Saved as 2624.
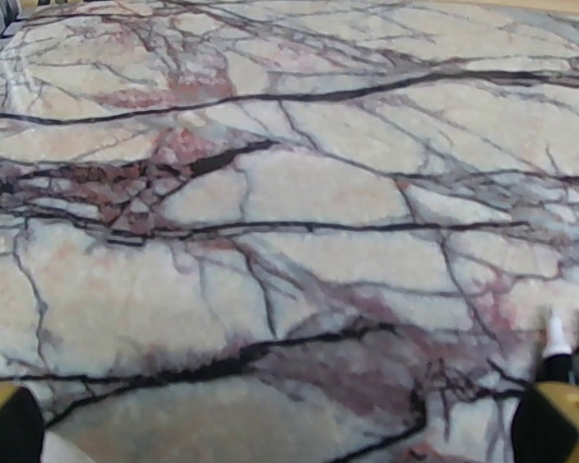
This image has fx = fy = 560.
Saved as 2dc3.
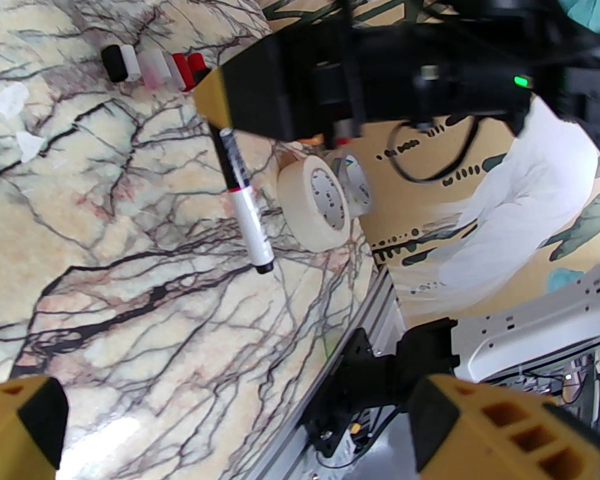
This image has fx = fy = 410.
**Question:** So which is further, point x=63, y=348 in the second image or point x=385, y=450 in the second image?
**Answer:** My answer is point x=385, y=450 in the second image.

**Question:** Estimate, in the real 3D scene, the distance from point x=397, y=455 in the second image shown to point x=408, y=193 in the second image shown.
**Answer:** 449 mm or so.

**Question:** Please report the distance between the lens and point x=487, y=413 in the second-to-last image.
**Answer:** About 199 mm from the camera.

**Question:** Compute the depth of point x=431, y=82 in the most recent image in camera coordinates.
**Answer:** About 184 mm from the camera.

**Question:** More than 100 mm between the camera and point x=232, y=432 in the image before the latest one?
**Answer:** yep

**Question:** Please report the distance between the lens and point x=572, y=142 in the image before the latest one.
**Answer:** I'd estimate 296 mm.

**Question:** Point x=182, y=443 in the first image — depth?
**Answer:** Looks like 195 mm.

